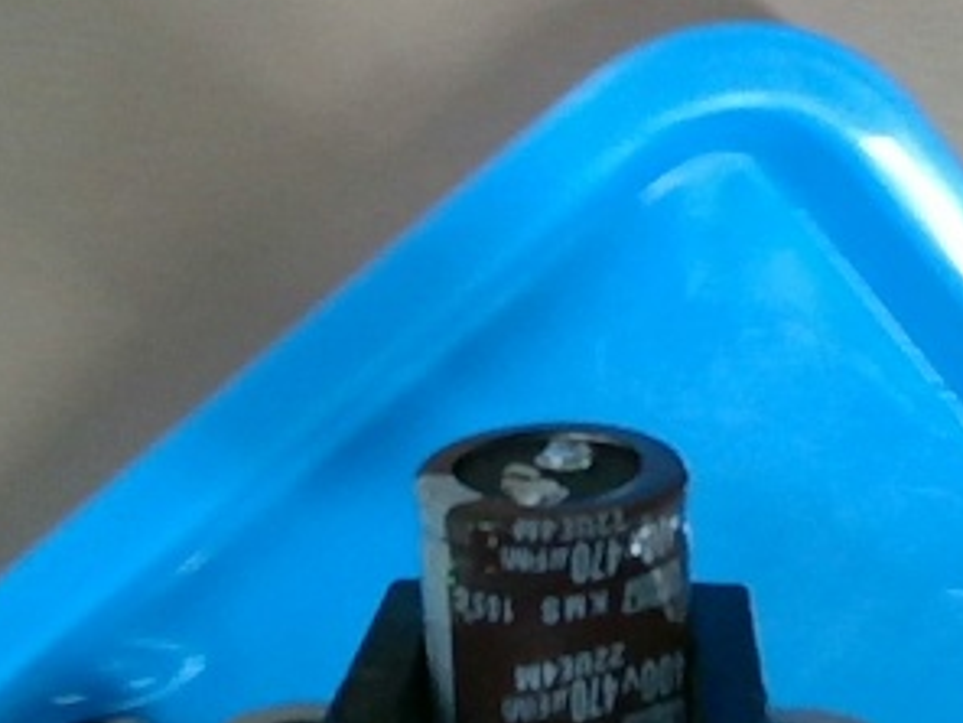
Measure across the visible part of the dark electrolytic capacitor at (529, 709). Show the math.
Physical span ≈ 2.5 cm
Endpoints: (443, 712), (687, 705)
Apparent span = √((687 − 443)² + (712 − 705)²) = 244 px
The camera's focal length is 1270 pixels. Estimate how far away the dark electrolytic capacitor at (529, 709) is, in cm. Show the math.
Depth = focal length × physical span / apparent span = 1270 × 2.5 / 244 = 13.0 cm
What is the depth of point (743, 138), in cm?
21.5
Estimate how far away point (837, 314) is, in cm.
23.8
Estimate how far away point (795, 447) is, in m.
0.242
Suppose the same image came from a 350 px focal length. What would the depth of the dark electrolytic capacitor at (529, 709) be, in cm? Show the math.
Depth = focal length × physical span / apparent span = 350 × 2.5 / 244 = 3.6 cm
